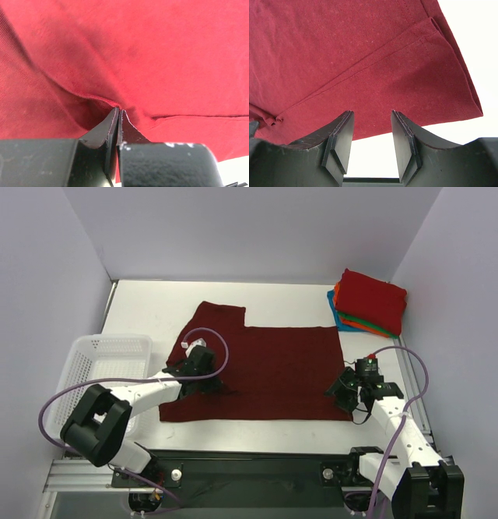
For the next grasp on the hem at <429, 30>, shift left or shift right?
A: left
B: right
B
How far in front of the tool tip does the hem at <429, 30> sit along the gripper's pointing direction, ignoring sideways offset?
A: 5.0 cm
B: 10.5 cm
A
